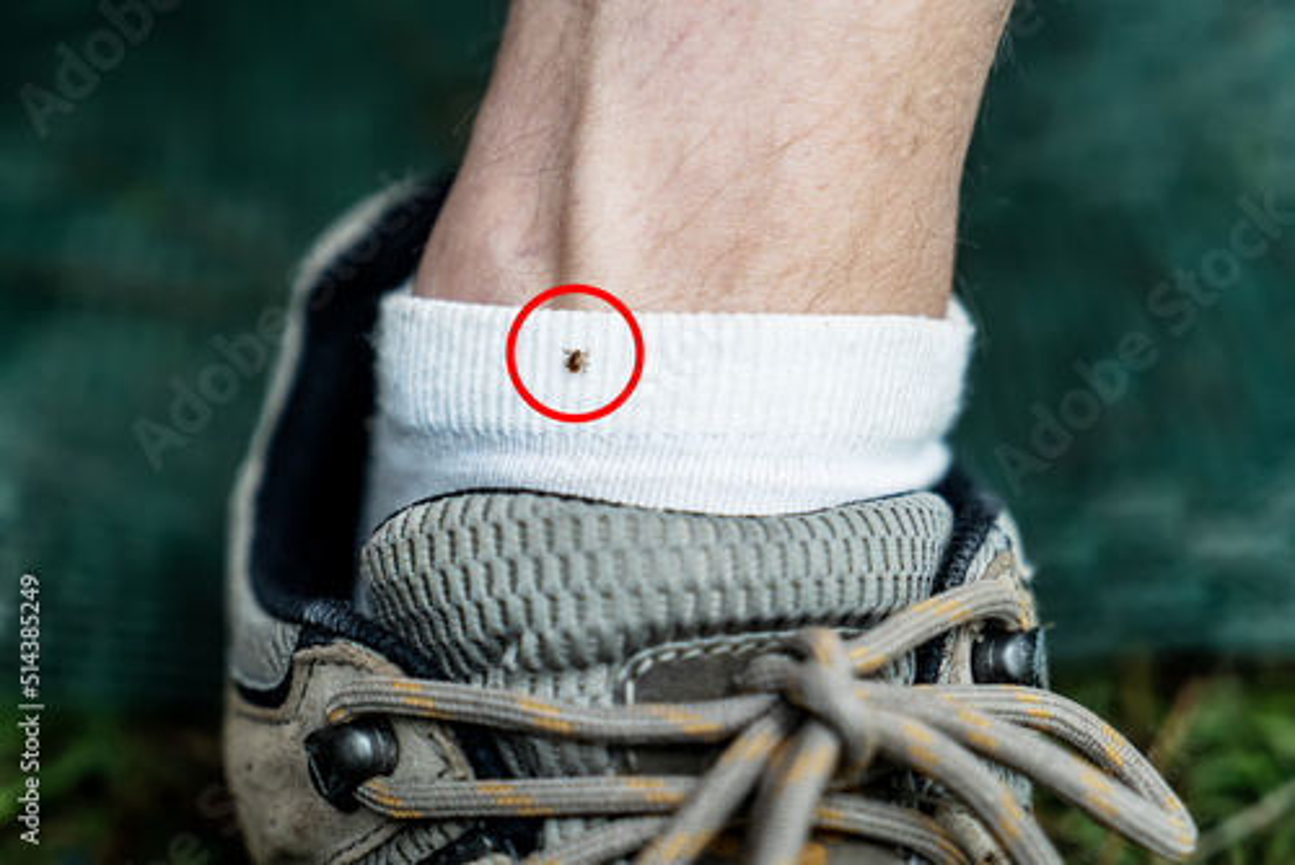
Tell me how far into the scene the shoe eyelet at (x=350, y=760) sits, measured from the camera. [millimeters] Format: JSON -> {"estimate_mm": 253}
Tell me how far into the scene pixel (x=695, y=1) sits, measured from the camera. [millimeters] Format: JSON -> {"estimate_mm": 255}
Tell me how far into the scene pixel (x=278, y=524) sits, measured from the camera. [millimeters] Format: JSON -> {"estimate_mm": 312}
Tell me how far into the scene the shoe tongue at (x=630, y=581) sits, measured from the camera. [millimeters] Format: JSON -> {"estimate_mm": 240}
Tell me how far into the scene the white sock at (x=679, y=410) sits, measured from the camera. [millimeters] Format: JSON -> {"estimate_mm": 252}
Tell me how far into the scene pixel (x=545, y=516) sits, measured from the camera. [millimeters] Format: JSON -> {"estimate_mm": 244}
